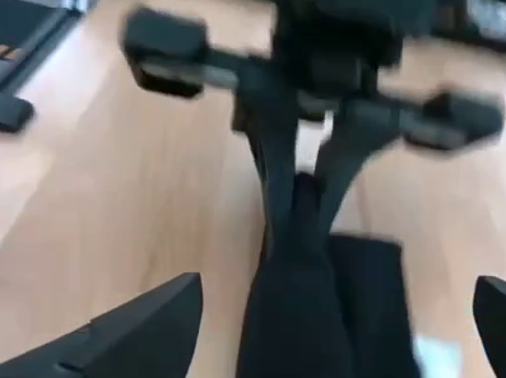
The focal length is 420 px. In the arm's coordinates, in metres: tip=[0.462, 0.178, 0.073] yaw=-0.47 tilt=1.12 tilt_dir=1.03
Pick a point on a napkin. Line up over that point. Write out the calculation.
Napkin: at (314, 331)
Where the gripper would land: (307, 376)
Offset right in the image ≈ 0.003 m
Offset up in the image ≈ 0.018 m
Image right, in the arm's axes = (cos(yaw), sin(yaw)) = (cos(-0.47), sin(-0.47)) = (0.892, -0.453)
Image up, in the arm's axes = (-sin(yaw), cos(yaw)) = (0.453, 0.892)
Move = offset right · image right + offset up · image up = 0.003 · (0.892, -0.453) + 0.018 · (0.453, 0.892) = (0.011, 0.015) m
New position = tip + move = (0.462, 0.178) + (0.011, 0.015) = (0.473, 0.193) m
Distance to move = √(0.011² + 0.015²) = 0.019 m
Lined up before the move (within 0.02 m)? 0.019 < 0.02, so yes
